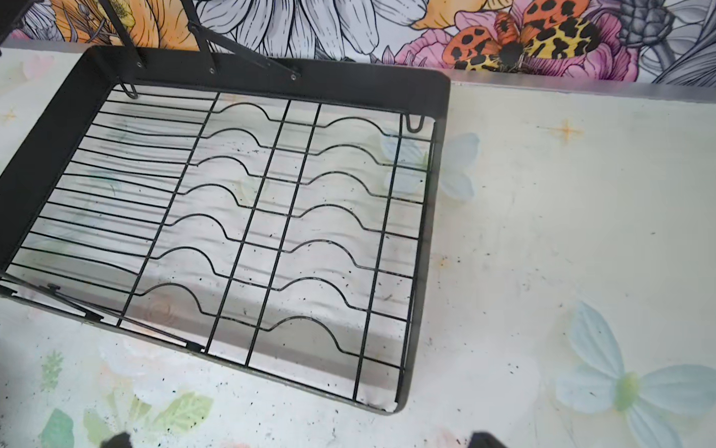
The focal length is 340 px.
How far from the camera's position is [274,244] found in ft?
1.018

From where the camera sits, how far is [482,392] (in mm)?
282

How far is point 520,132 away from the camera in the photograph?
1.330 feet

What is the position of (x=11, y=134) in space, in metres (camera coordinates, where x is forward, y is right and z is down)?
(0.398, -0.468, -0.116)

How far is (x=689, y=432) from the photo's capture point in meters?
0.279

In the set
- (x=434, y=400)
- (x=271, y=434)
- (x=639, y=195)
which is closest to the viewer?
(x=271, y=434)

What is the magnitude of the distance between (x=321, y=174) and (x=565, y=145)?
10.00 inches

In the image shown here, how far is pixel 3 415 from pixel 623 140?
0.651 meters

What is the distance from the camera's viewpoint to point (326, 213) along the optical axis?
326 millimetres

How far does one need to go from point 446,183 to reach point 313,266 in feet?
0.533

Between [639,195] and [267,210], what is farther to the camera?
[639,195]

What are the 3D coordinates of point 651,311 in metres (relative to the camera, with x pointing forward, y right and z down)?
(0.320, 0.237, 0.070)

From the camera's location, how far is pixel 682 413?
284mm

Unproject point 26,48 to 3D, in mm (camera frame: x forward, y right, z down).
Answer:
(494, -539, -269)

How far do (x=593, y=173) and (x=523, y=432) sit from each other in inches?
9.62

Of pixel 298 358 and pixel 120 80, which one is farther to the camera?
pixel 120 80

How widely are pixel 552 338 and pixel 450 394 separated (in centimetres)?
9.6

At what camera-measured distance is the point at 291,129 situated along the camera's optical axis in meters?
0.370

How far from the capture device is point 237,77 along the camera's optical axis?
376mm

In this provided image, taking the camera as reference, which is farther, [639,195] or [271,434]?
[639,195]

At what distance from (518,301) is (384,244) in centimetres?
12.4

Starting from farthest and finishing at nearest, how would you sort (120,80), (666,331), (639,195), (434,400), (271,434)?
(120,80), (639,195), (666,331), (434,400), (271,434)

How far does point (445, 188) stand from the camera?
0.369 meters
